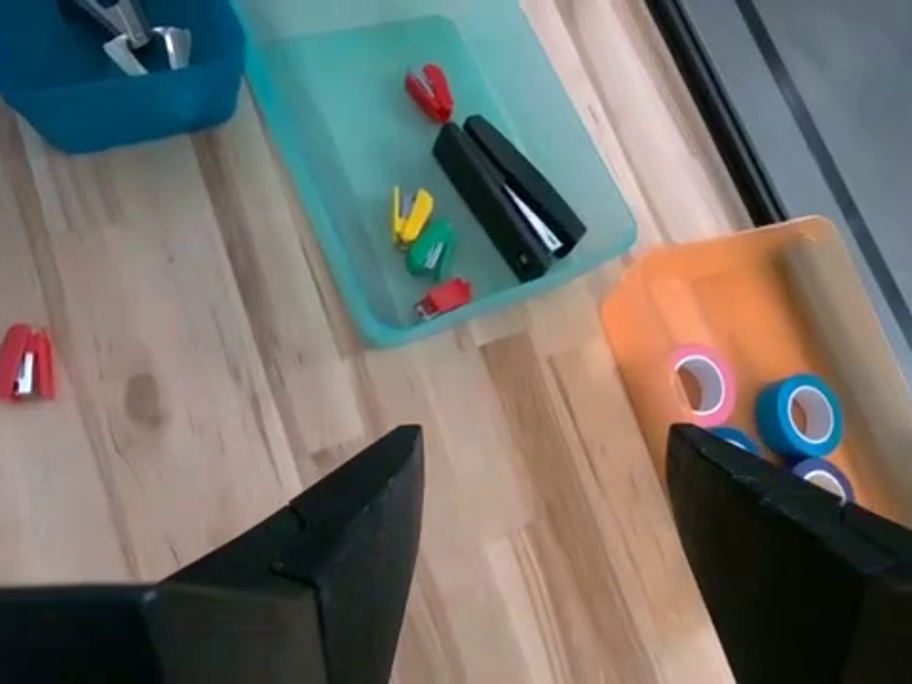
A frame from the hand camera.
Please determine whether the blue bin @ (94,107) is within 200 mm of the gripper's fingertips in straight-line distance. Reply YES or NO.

NO

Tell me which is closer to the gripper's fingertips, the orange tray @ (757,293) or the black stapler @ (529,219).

the black stapler

